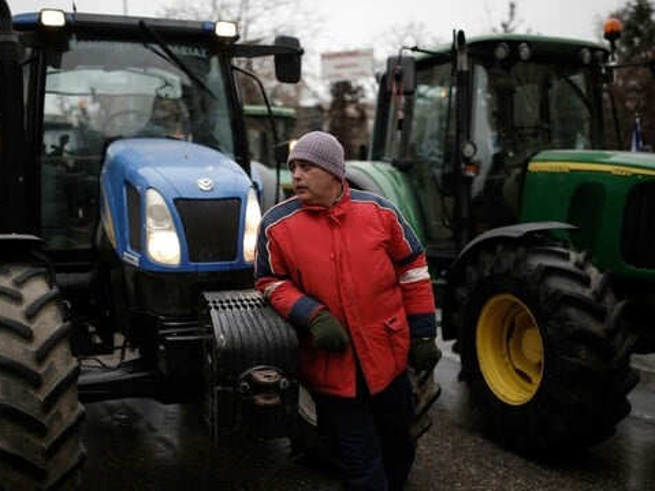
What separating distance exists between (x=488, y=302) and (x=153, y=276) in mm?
2221

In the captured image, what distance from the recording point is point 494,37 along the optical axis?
5.79 metres

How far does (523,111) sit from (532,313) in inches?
85.4

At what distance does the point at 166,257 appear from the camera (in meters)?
3.63

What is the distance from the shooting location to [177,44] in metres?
4.63

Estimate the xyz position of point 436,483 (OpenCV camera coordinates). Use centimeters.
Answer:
(59, 129, 406)

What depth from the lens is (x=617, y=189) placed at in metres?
4.75

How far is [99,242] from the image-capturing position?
439 cm

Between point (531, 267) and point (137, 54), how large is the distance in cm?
268

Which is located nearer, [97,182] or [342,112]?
[97,182]

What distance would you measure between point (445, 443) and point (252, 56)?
275cm

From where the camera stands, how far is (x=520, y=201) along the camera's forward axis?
18.6 ft

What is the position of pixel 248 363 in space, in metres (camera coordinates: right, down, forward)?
(-0.30, 0.44, 2.79)

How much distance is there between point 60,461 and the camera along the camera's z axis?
9.98ft

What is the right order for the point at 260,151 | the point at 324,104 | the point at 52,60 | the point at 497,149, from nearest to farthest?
the point at 52,60 → the point at 497,149 → the point at 260,151 → the point at 324,104

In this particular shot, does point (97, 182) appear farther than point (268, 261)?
Yes

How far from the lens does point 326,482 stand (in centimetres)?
407

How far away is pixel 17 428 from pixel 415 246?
1760 mm

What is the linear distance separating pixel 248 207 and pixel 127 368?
1.01m

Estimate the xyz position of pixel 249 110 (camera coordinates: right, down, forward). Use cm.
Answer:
(-145, -252, 1382)

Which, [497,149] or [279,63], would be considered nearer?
[279,63]

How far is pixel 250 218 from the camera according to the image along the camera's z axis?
3830 millimetres

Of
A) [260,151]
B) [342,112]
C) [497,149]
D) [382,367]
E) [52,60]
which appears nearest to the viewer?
[382,367]
